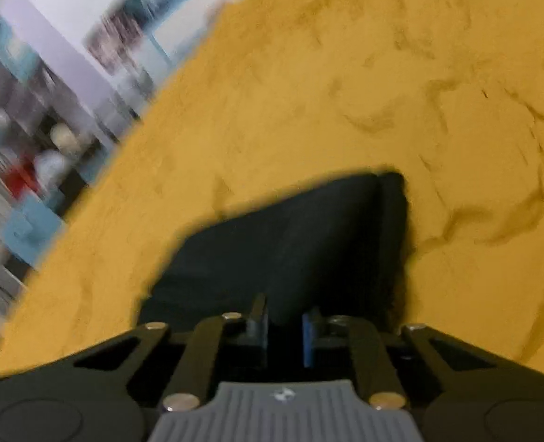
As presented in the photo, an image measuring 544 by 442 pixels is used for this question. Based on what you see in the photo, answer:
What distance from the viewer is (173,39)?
1.809m

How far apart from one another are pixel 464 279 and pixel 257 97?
1.985 feet

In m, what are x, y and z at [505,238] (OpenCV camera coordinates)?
(0.139, 0.011, 0.173)

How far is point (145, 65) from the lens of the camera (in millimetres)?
1983

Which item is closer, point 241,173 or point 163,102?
point 241,173

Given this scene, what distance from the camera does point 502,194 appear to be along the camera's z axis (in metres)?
0.189

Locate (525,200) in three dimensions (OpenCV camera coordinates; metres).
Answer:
(0.158, -0.012, 0.175)

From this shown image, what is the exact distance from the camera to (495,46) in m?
0.293

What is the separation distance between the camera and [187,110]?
107.5 centimetres

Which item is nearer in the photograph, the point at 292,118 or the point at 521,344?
the point at 521,344

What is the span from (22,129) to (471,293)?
332.2cm

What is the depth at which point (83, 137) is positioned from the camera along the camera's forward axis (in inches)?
76.07

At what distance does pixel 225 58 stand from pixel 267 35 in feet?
0.582

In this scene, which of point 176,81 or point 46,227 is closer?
point 176,81

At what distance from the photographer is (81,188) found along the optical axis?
7.507 feet

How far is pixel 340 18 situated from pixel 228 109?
364 millimetres

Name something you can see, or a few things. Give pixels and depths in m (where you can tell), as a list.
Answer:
- orange bedspread (477, 90): 0.265 m
- mustard bedspread (500, 136): 0.218 m
- folded black pants (289, 240)
- shelves (23, 100): 2.147 m

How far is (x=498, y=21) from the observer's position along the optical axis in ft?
1.056
